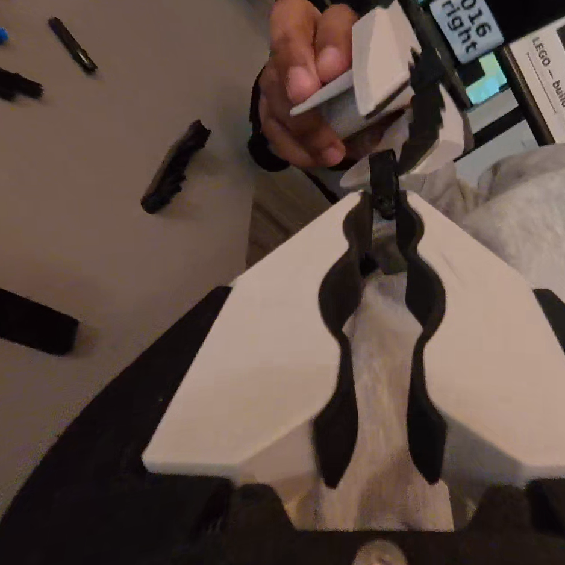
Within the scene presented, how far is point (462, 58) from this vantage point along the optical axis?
264mm

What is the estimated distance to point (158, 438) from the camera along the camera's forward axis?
0.245ft

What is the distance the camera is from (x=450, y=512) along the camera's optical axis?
0.627ft

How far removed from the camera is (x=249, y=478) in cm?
6.8

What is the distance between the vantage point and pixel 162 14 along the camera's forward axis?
0.300 m

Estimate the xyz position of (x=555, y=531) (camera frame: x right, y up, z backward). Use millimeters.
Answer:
(34, -30, -56)

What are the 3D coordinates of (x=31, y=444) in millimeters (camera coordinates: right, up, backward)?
(-55, -37, -135)

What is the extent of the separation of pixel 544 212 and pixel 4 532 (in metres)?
0.284

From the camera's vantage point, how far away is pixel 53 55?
207 mm

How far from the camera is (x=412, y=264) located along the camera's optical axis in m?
0.100

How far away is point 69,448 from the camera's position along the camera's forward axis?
0.076 metres

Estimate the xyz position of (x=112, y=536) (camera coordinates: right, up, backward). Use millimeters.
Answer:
(-18, -29, -65)

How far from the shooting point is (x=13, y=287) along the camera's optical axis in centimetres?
15.0
